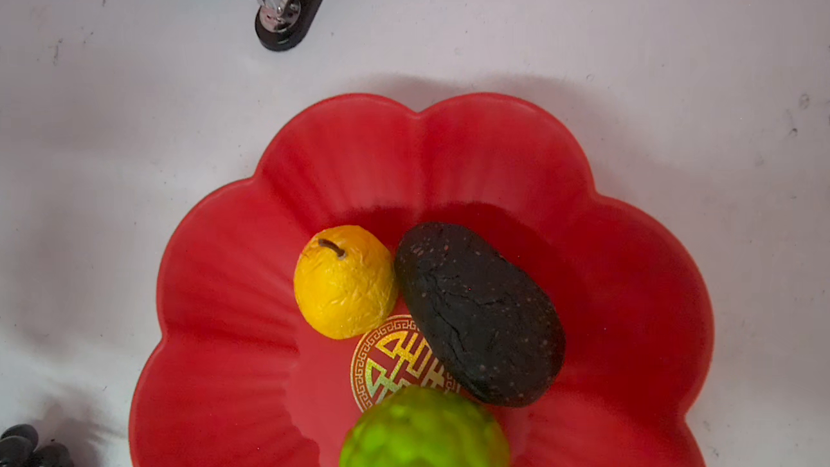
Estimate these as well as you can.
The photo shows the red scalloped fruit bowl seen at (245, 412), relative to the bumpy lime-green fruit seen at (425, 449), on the left.
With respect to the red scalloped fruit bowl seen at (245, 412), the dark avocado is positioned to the right in the frame.
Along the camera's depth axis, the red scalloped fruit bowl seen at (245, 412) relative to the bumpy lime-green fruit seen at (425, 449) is farther.
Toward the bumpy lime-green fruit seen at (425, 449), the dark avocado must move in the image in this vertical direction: down.
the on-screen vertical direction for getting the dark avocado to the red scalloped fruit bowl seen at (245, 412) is down
